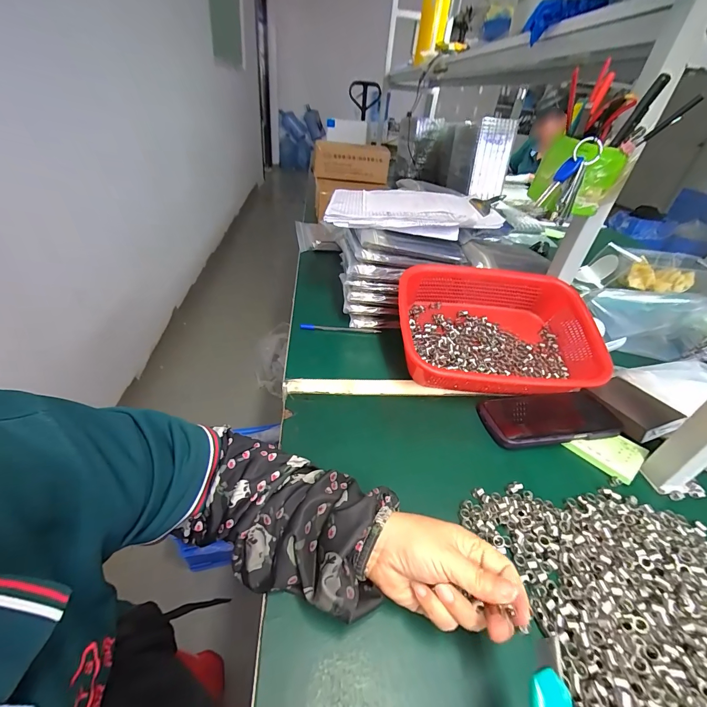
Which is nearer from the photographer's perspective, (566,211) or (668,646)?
(668,646)

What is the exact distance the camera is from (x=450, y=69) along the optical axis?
1.168m

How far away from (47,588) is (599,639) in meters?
0.367

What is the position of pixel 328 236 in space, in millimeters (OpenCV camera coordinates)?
(-70, -330, 959)

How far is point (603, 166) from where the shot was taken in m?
0.425

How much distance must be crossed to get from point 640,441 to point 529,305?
25.6 cm

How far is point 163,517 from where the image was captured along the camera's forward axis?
0.274m

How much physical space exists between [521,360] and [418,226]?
0.892 ft

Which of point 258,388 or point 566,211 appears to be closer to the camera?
point 566,211

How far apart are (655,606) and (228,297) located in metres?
2.246

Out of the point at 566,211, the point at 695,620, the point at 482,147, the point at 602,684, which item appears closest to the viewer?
the point at 602,684

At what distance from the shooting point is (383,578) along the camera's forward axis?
258mm

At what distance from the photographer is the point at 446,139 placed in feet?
5.902

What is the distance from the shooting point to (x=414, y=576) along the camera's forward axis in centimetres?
24.9

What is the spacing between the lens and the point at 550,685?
18.9 centimetres

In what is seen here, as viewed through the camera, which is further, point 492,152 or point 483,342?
point 492,152

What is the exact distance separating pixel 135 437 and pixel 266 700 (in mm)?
202

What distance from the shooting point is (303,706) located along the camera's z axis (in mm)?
227

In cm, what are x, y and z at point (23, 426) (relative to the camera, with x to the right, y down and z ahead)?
(-17.9, 4.0, 18.5)

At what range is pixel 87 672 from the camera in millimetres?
213

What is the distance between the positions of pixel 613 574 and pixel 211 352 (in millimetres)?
1800

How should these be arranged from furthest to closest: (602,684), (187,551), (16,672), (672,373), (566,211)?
1. (187,551)
2. (672,373)
3. (566,211)
4. (602,684)
5. (16,672)

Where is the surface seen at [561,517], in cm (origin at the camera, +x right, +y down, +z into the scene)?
(20.6, 16.3, 33.7)
